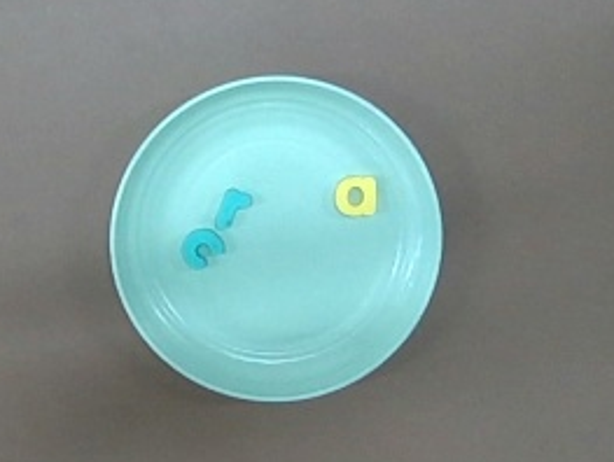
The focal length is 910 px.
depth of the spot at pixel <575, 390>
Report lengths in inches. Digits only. 24.0
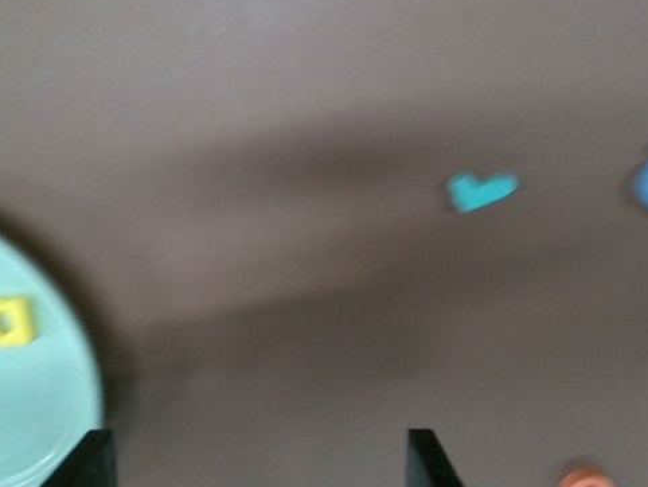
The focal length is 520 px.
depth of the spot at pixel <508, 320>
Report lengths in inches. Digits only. 10.5
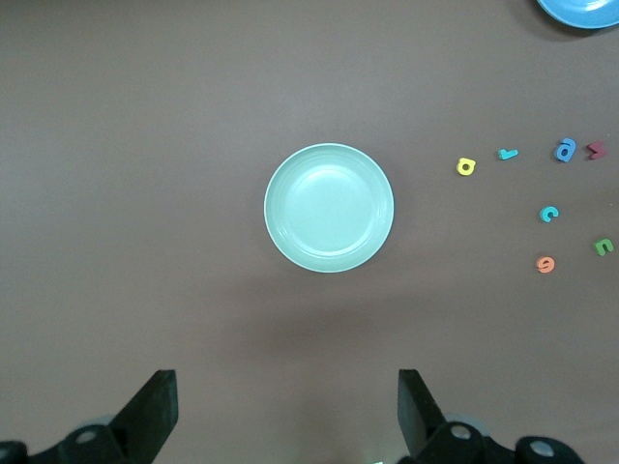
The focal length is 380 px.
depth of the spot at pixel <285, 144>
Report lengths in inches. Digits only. 22.9
